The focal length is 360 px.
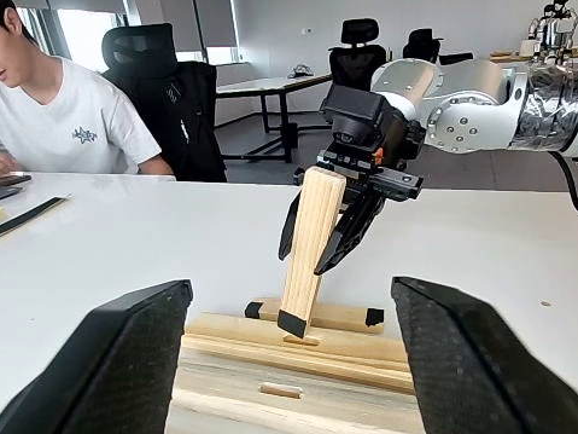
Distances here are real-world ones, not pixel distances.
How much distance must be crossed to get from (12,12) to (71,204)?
19.55 inches

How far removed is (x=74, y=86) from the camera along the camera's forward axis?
1.017m

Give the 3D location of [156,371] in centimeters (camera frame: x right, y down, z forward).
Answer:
(-2.8, 3.3, 7.4)

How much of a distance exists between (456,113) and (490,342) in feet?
0.948

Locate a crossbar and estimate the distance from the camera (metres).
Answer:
(311, 236), 0.252 metres

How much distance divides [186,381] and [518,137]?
329mm

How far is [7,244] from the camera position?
566mm

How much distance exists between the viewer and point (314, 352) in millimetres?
278

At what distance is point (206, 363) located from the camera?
0.950ft

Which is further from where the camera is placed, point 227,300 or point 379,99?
point 227,300

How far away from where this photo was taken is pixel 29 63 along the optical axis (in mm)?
921

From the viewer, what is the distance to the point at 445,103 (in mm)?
310

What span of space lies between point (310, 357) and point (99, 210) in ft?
1.845

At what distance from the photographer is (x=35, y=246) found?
554mm

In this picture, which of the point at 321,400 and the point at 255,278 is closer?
the point at 321,400

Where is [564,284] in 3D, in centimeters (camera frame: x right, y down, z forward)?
(27.0, 6.7, 36.1)

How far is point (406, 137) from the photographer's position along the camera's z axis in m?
0.304

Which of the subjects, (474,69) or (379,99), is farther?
(474,69)
